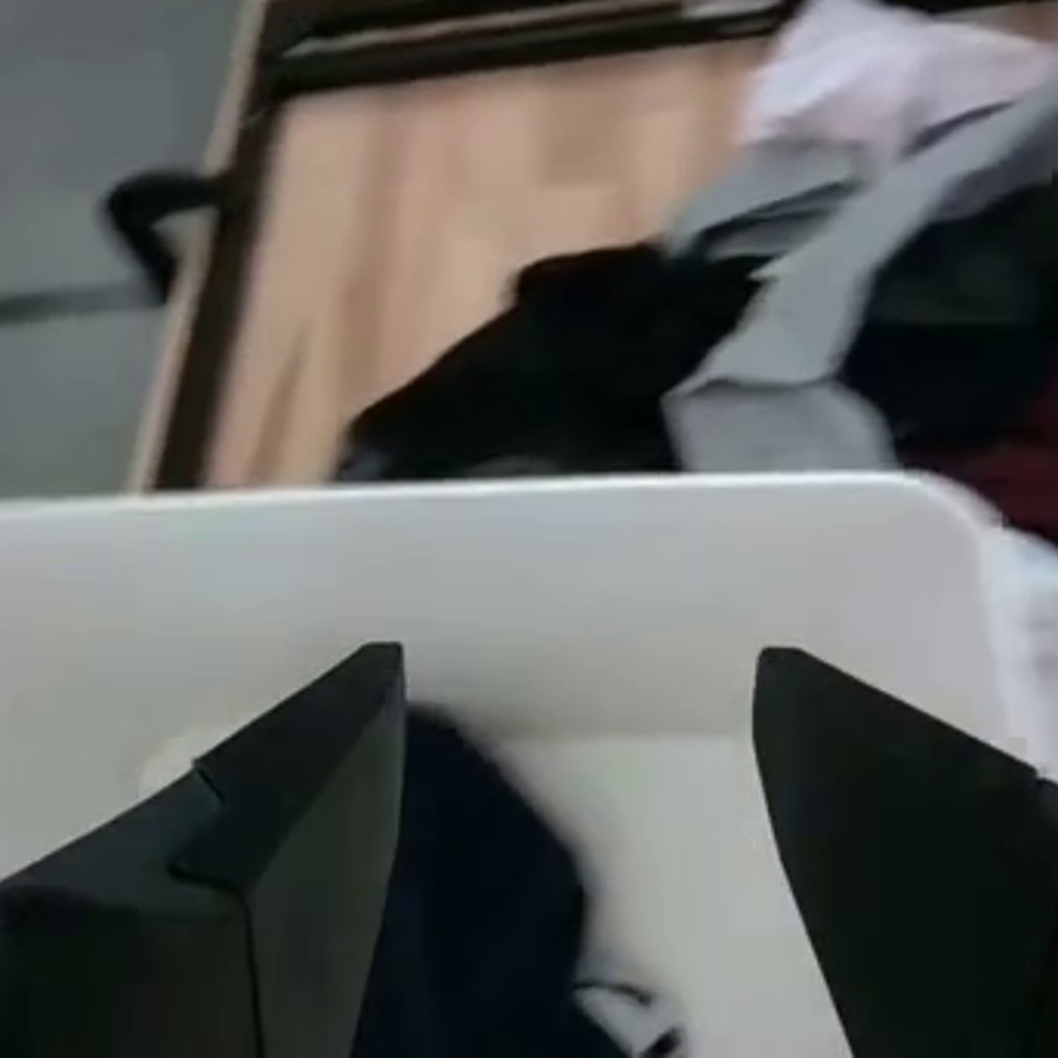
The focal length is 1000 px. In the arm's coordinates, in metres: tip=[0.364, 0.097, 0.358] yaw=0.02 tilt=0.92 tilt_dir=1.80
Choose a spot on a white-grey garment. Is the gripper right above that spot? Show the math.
White-grey garment: at (763, 411)
Spot straight below the gripper: (759, 994)
Error right in the picture ≈ 0.034 m
Error up in the picture ≈ 0.198 m
Picture right, in the arm's axes = (cos(yaw), sin(yaw)) = (cos(0.02), sin(0.02)) = (1.000, 0.020)
Picture up, in the arm's axes = (-sin(yaw), cos(yaw)) = (-0.020, 1.000)
Move = error right × picture right + error up × picture up = 0.034 × (1.000, 0.020) + 0.198 × (-0.020, 1.000) = (0.030, 0.199) m
Target = tip + move = (0.364, 0.097) + (0.030, 0.199) = (0.394, 0.296) m
Distance to move = √(0.030² + 0.199²) = 0.201 m
Lined up (within 0.02 m)? 0.201 ≥ 0.02, so no
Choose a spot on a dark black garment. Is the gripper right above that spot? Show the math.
Dark black garment: at (535, 399)
Spot straight below the gripper: (759, 994)
Error right in the picture ≈ -0.065 m
Error up in the picture ≈ 0.247 m
Picture right, in the arm's axes = (cos(yaw), sin(yaw)) = (cos(0.02), sin(0.02)) = (1.000, 0.020)
Picture up, in the arm's axes = (-sin(yaw), cos(yaw)) = (-0.020, 1.000)
Move = error right × picture right + error up × picture up = -0.065 × (1.000, 0.020) + 0.247 × (-0.020, 1.000) = (-0.070, 0.246) m
Target = tip + move = (0.364, 0.097) + (-0.070, 0.246) = (0.294, 0.343) m
Distance to move = √((-0.070)² + 0.246²) = 0.256 m
Lined up (within 0.02 m)? 0.256 ≥ 0.02, so no
